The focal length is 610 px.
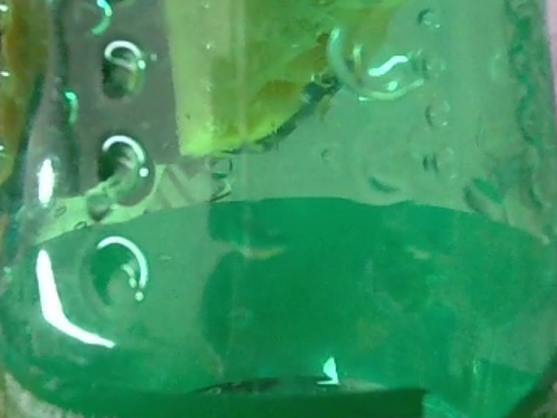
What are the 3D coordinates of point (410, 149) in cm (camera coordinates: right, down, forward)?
(1.3, -0.6, 6.0)

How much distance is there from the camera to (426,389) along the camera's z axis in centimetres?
5.8

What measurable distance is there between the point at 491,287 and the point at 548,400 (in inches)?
0.53

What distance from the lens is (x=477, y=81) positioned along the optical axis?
6.2cm

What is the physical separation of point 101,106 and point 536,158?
0.152 ft

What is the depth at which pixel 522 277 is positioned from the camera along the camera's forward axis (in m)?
0.064

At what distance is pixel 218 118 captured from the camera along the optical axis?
51 millimetres

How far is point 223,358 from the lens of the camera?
0.057m

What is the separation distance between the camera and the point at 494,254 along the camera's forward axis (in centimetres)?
6.3

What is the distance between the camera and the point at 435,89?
6.0 centimetres

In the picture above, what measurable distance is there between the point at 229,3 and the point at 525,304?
0.139ft

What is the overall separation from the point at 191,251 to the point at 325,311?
14 mm

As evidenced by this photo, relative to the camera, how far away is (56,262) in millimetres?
61

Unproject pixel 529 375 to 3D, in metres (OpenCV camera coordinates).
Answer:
(0.025, 0.017, 0.062)

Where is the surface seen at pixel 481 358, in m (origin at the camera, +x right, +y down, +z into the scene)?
(0.020, 0.015, 0.061)

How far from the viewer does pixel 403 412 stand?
0.056 meters
